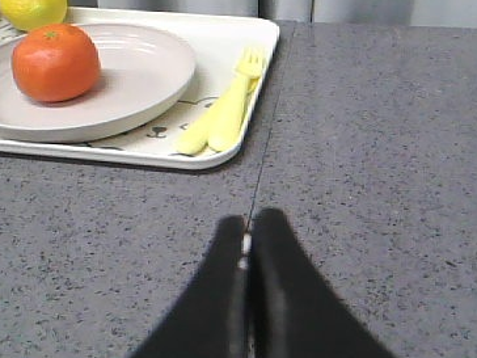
Q: How much is the width of the orange at (55, 60)? Reply in plain English.
A: The real-world width of the orange at (55, 60) is close to 6.8 cm.
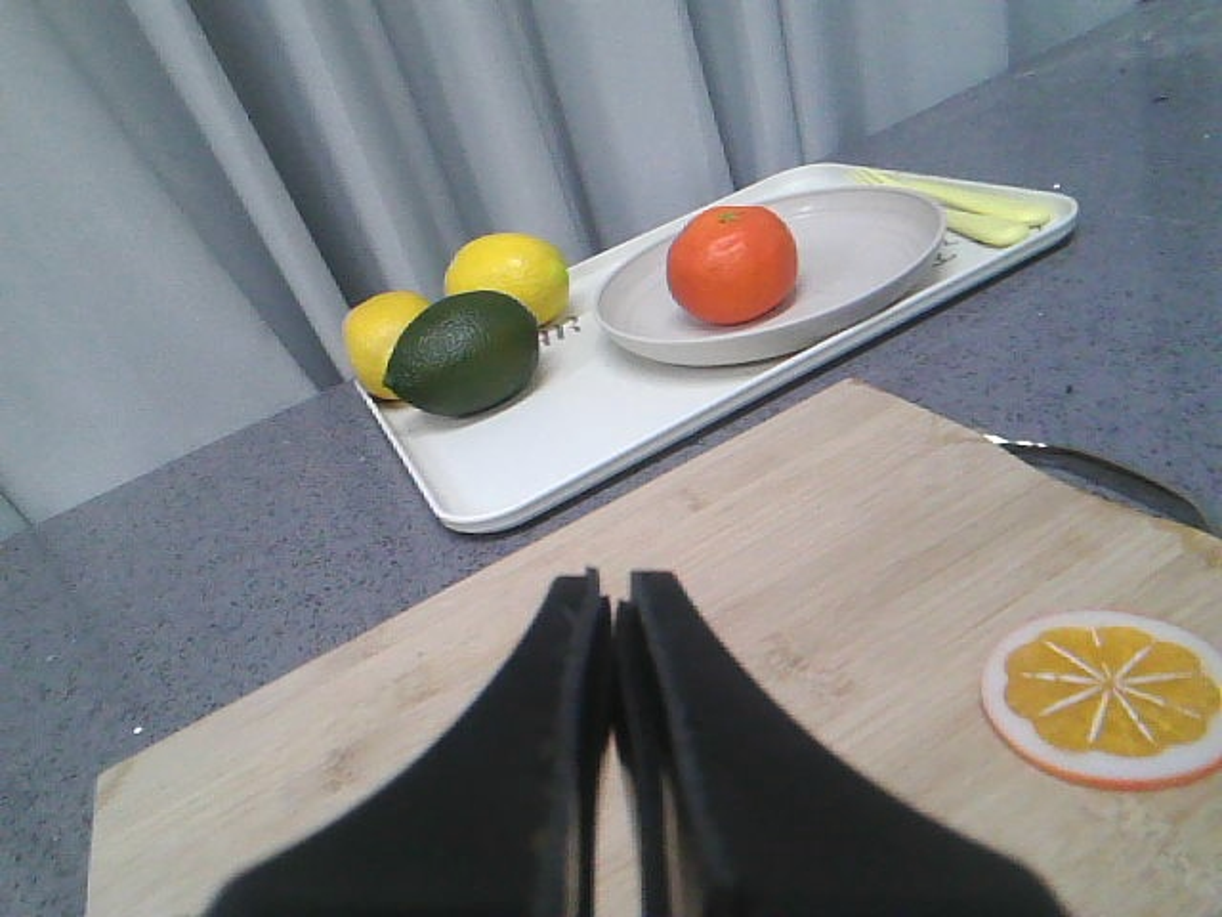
Q: How much is the width of the dark green fruit? Reply in plain English.
A: The real-world width of the dark green fruit is close to 7.8 cm.
